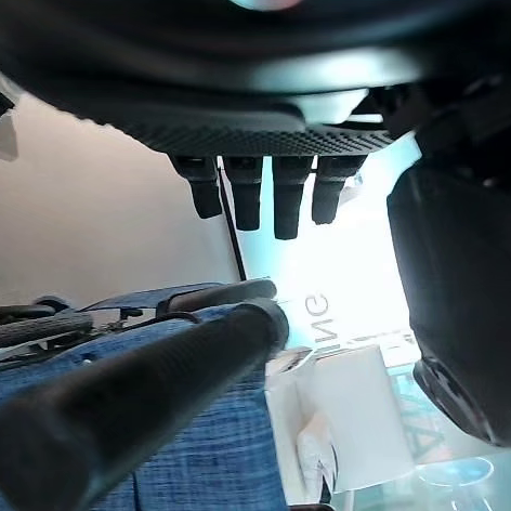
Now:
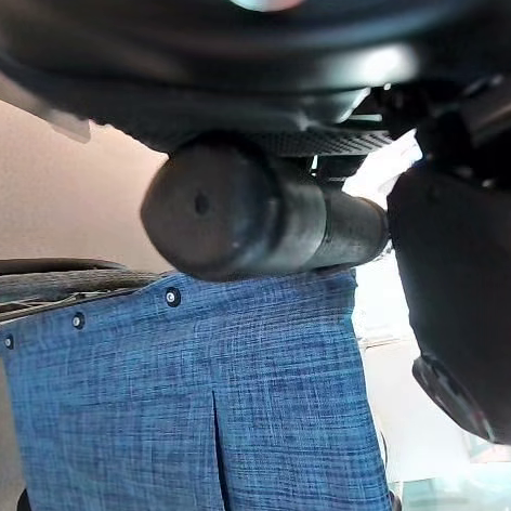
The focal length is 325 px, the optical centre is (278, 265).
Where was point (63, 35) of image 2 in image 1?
on the gripper
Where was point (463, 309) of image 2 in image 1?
on the gripper
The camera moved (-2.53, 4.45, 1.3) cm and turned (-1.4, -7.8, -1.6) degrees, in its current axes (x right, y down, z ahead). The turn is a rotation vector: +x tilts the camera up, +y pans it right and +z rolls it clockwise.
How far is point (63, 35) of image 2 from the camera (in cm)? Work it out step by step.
Match in image 1: it moves with the camera, so can't triangulate
Depth: about 4.0 cm
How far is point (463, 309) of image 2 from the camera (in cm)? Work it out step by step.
Match in image 1: it moves with the camera, so can't triangulate
Depth: about 5.6 cm
